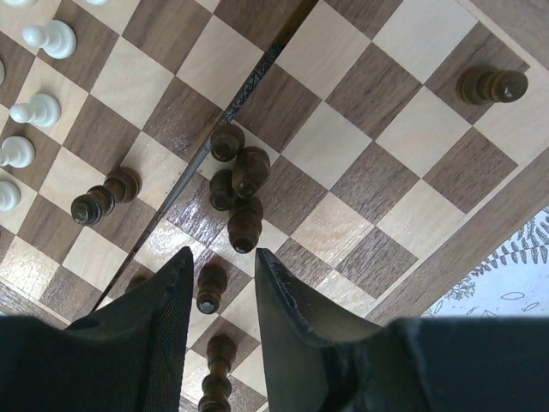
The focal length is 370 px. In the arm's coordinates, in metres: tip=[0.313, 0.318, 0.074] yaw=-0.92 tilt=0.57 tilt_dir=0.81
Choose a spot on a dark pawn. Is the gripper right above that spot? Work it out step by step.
Dark pawn: pixel (489, 85)
Going straight down, the gripper lands at: (228, 242)
Offset right in the picture ≈ 0.100 m
Offset up in the picture ≈ 0.066 m
Picture right, in the arm's axes = (cos(yaw), sin(yaw)) = (cos(-0.92), sin(-0.92)) = (0.606, -0.796)
Picture up, in the arm's axes = (-sin(yaw), cos(yaw)) = (0.796, 0.606)
Move = offset right · picture right + offset up · picture up = 0.100 · (0.606, -0.796) + 0.066 · (0.796, 0.606) = (0.113, -0.040) m
New position = tip + move = (0.313, 0.318) + (0.113, -0.040) = (0.426, 0.278) m
Distance to move = √(0.113² + (-0.040)²) = 0.120 m
Lined up (within 0.02 m)? 0.120 ≥ 0.02, so no
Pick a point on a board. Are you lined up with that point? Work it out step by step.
Board: pixel (413, 173)
Going straight down, the gripper lands at: (228, 242)
Offset right in the picture ≈ 0.085 m
Offset up in the picture ≈ 0.026 m
Picture right, in the arm's axes = (cos(yaw), sin(yaw)) = (cos(-0.92), sin(-0.92)) = (0.606, -0.796)
Picture up, in the arm's axes = (-sin(yaw), cos(yaw)) = (0.796, 0.606)
Move = offset right · picture right + offset up · picture up = 0.085 · (0.606, -0.796) + 0.026 · (0.796, 0.606) = (0.072, -0.052) m
New position = tip + move = (0.313, 0.318) + (0.072, -0.052) = (0.385, 0.266) m
Distance to move = √(0.072² + (-0.052)²) = 0.089 m
Lined up (within 0.02 m)? 0.089 ≥ 0.02, so no
